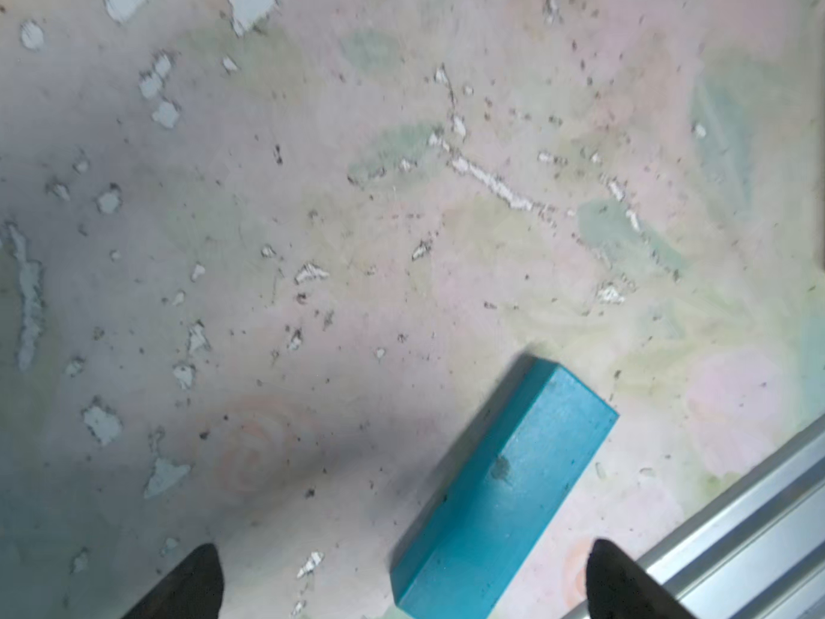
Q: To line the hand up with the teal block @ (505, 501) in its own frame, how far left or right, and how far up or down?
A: 1.3 inches to the right, 0.8 inches down
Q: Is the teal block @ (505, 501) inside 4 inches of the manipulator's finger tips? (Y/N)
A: Y
